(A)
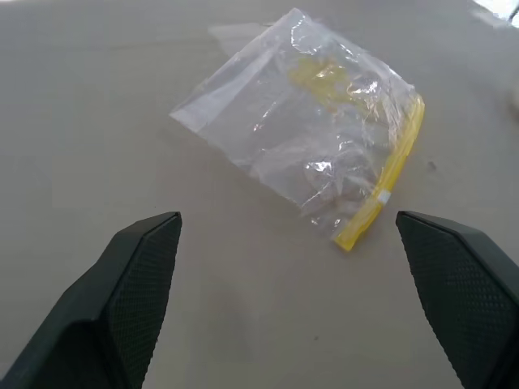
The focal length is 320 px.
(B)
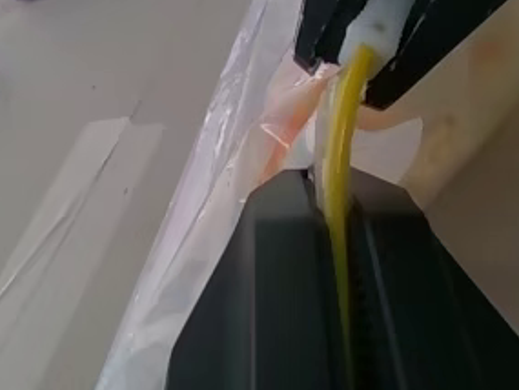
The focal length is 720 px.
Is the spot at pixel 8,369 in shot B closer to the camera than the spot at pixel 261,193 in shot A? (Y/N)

N.

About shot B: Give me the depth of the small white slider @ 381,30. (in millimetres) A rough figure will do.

87mm.

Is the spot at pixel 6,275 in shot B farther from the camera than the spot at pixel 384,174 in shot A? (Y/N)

Y.

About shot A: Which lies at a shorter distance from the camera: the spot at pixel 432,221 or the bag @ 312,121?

The spot at pixel 432,221.

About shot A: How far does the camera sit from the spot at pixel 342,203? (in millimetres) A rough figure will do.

212mm.

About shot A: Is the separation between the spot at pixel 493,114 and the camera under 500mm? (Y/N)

Y.

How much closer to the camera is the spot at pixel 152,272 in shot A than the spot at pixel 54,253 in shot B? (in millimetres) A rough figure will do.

212mm.

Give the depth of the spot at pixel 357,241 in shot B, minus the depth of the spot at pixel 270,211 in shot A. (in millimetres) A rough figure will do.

-118mm.

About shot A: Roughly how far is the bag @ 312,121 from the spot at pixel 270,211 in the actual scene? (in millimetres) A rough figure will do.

99mm.

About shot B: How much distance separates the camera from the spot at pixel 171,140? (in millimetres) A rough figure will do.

293mm.

